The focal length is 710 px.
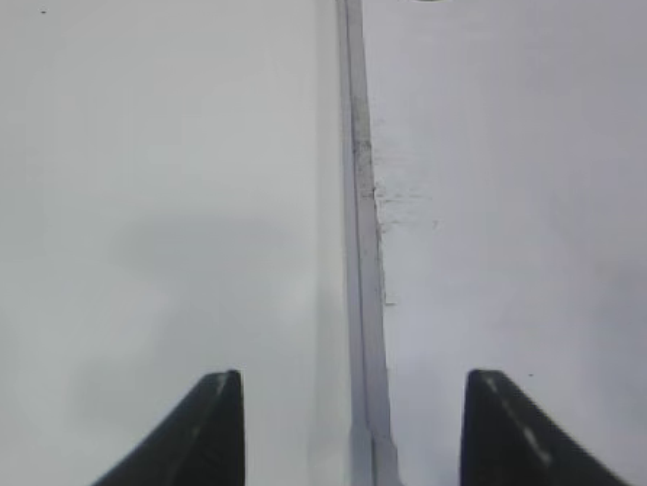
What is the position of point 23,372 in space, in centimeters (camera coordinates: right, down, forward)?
(-14.5, 6.3, 35.3)

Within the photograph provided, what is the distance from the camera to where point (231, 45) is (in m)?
0.500

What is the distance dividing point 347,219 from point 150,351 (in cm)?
12.6

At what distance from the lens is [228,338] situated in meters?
0.357

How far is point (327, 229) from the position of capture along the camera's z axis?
1.296 feet

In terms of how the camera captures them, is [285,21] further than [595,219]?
Yes

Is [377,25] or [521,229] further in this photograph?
[377,25]

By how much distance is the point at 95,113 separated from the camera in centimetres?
46.6

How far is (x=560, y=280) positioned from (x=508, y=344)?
4.8 cm

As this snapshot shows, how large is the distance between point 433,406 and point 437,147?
0.167 meters

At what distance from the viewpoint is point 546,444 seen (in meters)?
0.091

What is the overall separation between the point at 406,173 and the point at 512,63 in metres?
0.122

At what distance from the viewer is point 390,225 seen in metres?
0.391

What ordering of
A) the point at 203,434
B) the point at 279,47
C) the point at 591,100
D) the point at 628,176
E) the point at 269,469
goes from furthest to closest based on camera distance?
1. the point at 279,47
2. the point at 591,100
3. the point at 628,176
4. the point at 269,469
5. the point at 203,434

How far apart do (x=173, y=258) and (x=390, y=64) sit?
198 millimetres

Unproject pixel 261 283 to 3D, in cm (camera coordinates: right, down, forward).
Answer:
(-3.2, 2.1, 37.6)

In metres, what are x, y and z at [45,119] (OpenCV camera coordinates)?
(-0.178, -0.079, 0.465)

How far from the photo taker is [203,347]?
0.355 m

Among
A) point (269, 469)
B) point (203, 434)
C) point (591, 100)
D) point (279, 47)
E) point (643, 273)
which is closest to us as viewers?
point (203, 434)

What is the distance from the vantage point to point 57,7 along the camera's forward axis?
0.540 metres

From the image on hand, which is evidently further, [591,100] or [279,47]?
[279,47]

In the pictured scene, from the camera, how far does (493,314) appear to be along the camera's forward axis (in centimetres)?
35.3

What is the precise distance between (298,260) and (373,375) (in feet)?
0.264
